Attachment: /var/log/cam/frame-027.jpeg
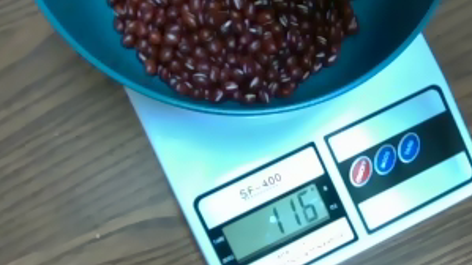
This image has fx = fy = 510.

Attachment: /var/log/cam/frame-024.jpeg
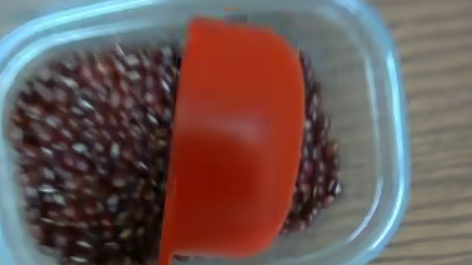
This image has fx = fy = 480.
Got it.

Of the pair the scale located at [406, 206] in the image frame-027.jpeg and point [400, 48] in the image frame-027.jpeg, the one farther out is the scale located at [406, 206] in the image frame-027.jpeg.
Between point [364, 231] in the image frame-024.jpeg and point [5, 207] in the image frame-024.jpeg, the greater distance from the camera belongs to point [364, 231] in the image frame-024.jpeg.
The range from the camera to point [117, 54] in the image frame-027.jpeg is twenty-three centimetres.
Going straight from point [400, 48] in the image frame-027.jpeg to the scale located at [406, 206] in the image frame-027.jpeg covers eleven centimetres.
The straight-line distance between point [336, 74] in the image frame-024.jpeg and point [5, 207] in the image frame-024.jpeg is fourteen centimetres.
